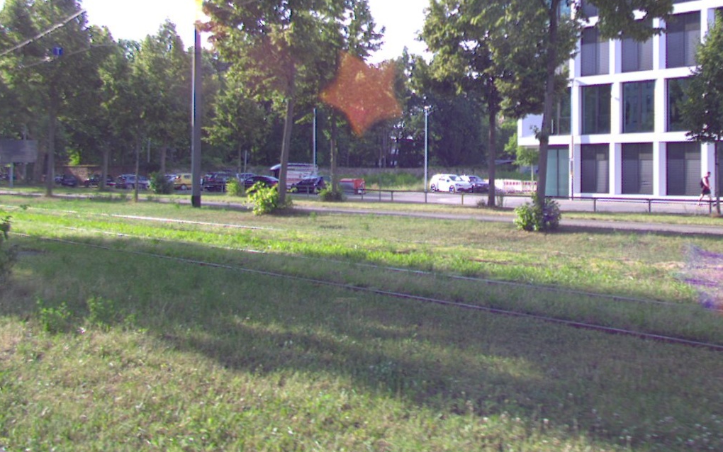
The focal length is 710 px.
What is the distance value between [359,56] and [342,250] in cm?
2385

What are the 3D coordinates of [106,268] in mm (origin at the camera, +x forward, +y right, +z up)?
(10271, -3439, -542)

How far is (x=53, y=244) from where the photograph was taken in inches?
595

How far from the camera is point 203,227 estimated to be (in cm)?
1959

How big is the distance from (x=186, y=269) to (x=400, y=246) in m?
4.46

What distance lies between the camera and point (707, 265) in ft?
34.0

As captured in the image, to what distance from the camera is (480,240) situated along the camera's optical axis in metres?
15.0

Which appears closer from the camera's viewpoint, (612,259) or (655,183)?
(612,259)

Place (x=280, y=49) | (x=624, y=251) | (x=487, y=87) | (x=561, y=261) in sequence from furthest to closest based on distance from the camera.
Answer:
(x=487, y=87)
(x=280, y=49)
(x=624, y=251)
(x=561, y=261)

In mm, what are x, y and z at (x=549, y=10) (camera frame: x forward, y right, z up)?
(14608, 4071, 4501)

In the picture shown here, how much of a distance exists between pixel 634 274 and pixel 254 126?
3752 cm

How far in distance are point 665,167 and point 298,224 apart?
80.9ft

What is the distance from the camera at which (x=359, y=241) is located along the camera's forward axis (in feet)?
48.9

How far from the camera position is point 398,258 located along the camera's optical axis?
11.6 meters

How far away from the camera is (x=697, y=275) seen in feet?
30.3

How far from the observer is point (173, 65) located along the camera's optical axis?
51.5 m

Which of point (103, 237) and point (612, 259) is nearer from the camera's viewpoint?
point (612, 259)

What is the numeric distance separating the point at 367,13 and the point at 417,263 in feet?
89.8

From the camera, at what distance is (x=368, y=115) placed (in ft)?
120

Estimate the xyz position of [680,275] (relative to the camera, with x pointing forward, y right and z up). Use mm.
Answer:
(9121, 4257, -662)

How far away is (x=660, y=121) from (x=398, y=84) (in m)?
14.5

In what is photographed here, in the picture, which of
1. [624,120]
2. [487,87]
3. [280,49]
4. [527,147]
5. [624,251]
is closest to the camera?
[624,251]

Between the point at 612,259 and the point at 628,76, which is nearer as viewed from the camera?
the point at 612,259
